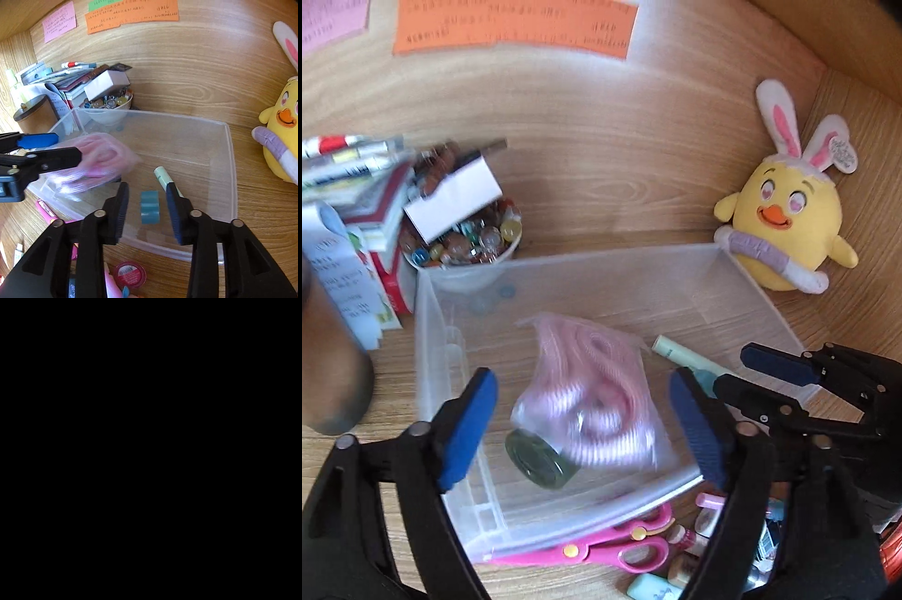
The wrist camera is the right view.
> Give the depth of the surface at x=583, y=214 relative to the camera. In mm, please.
323 millimeters
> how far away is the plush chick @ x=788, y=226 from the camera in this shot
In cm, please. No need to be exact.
28 centimeters
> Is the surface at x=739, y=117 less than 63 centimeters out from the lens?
yes
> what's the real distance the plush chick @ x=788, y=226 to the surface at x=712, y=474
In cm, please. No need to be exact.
31 centimeters
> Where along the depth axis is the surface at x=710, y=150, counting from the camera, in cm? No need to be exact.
31 centimeters
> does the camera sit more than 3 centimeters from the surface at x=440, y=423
yes
